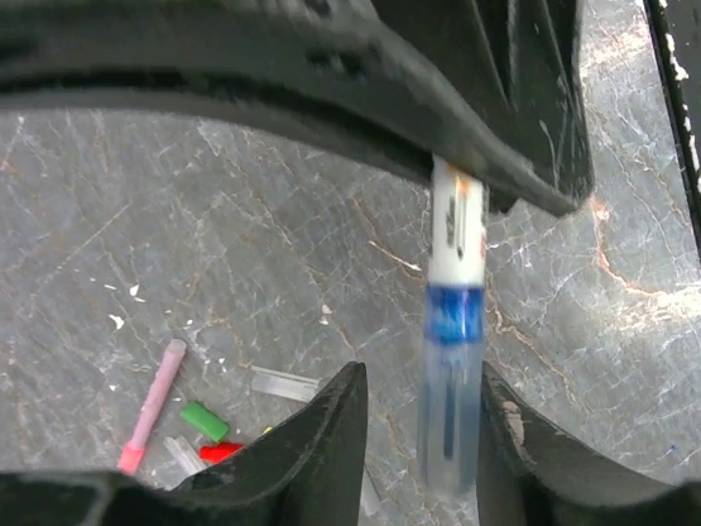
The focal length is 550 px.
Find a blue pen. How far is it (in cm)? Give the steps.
Location: (450, 388)
Endpoints: (424, 325), (482, 329)
Size in the image = sqrt((482 - 424)^2 + (329 - 325)^2) = 58 px
Real size: about 1.1 cm
Depth = focal length * real size / size in the image = 550 * 1.1 / 58 = 10.4 cm
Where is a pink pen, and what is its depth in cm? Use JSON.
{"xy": [176, 350], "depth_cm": 34.3}
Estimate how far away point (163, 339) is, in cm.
35.1
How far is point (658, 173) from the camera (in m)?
0.28
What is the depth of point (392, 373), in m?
0.33
